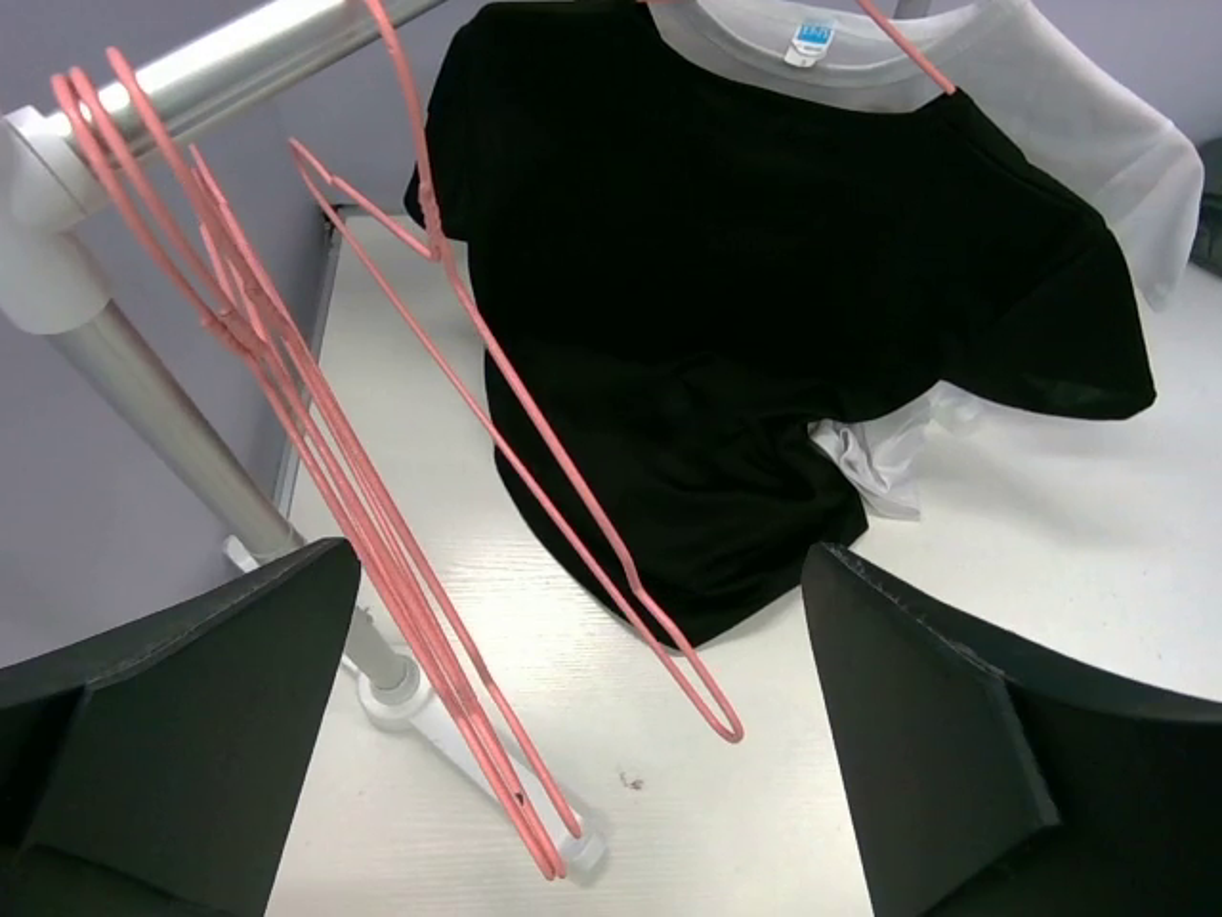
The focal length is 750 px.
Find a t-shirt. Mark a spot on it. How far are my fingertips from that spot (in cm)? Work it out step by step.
Where the fingertips would meet: at (575, 555), depth ~ 14.9 cm
T-shirt: at (673, 224), depth ~ 51.4 cm
Ahead = object depth - fingertip depth = 51.4 - 14.9 = 36.5 cm
Right of the fingertips ~ 5.4 cm
Down from the fingertips ~ -18.6 cm
Distance = sqrt(ahead**2 + right**2 + down**2) = sqrt(36.5**2 + 5.4**2 + (-18.6)**2) = 41.3 cm
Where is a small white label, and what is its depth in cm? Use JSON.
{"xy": [812, 37], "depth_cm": 46.1}
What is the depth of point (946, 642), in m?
0.091
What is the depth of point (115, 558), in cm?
46.0
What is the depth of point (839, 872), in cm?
50.3
